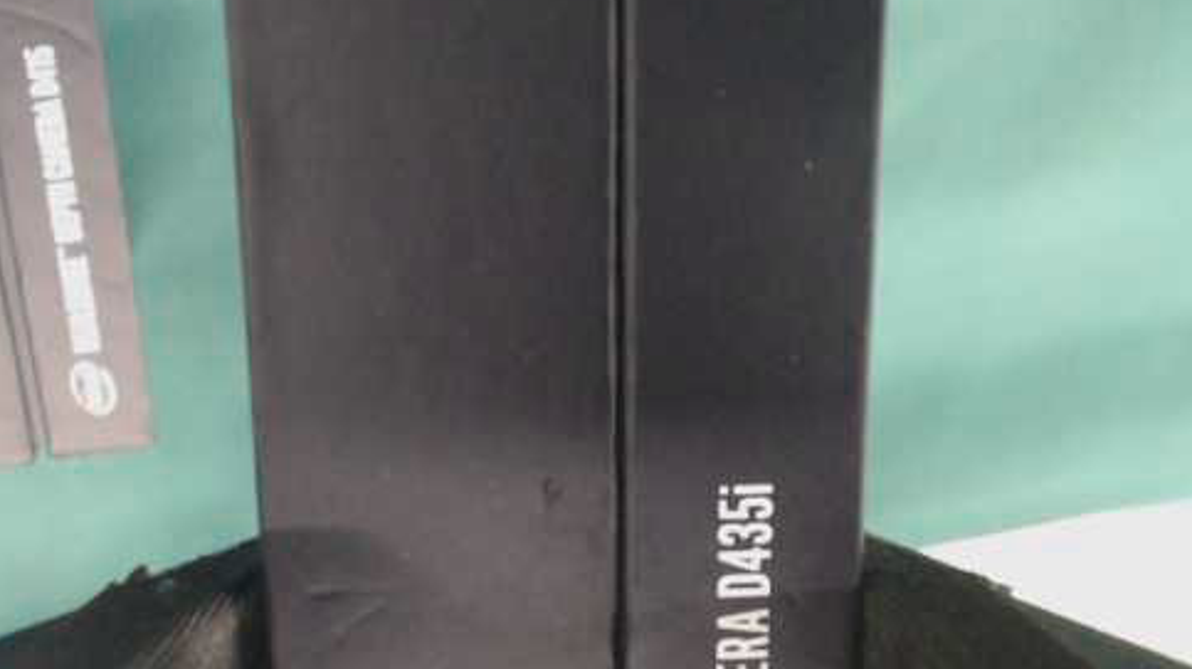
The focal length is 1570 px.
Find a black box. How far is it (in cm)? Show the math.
Location: (751, 18)
Opposite edges: (629, 478), (860, 479)
Span in the image = √((860 - 629)² + (479 - 478)²) = 231 px
Real span ≈ 2.0 cm
Distance = focal length · real span / span in the image = 1570 · 2.0 / 231 = 13.6 cm
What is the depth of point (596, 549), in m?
0.135
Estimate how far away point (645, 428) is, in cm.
13.3
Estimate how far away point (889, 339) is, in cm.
46.6
